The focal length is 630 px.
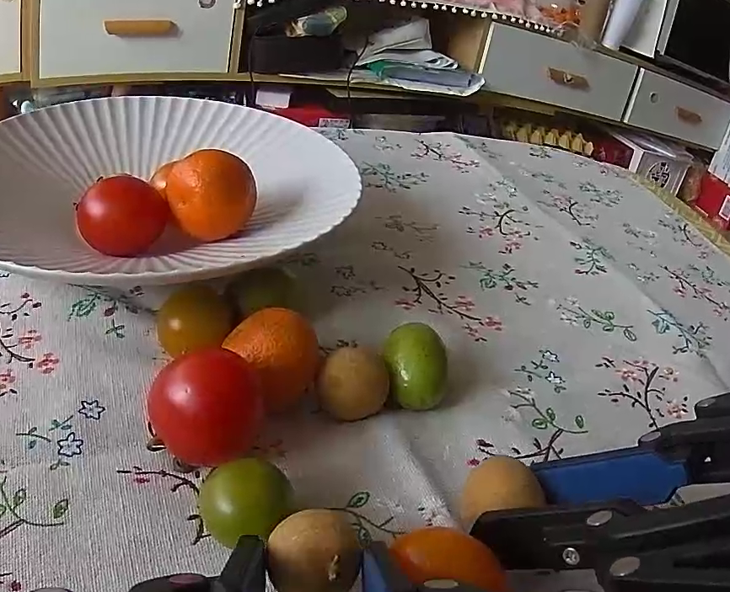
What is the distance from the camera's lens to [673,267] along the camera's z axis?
40.6 cm

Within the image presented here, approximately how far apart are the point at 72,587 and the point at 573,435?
7.47 inches

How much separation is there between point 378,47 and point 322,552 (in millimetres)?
1261

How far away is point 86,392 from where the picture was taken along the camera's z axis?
8.13 inches

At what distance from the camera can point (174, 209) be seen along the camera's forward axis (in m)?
0.27

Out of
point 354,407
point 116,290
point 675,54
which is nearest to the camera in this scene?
point 354,407

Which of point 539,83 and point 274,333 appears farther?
point 539,83

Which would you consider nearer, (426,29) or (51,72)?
(51,72)

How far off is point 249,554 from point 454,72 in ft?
4.29

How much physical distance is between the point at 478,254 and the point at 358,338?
121 mm

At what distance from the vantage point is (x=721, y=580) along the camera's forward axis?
92mm

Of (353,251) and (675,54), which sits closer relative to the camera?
(353,251)

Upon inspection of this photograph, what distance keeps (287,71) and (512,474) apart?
3.690ft

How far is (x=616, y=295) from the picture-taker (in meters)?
0.34

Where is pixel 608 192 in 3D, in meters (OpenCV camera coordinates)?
(0.210, -0.096, 0.514)

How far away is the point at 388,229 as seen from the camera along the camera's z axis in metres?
0.36

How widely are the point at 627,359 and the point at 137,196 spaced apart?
0.24 m

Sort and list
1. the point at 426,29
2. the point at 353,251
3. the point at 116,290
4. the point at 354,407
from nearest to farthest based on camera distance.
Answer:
the point at 354,407 < the point at 116,290 < the point at 353,251 < the point at 426,29

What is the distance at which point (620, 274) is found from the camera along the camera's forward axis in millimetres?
364

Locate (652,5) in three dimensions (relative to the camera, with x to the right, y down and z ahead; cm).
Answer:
(74.1, -77.9, 138.2)

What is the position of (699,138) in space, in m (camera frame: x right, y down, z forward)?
(1.007, -0.514, 1.675)

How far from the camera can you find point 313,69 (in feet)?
3.90

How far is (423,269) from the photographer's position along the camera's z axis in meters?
0.32
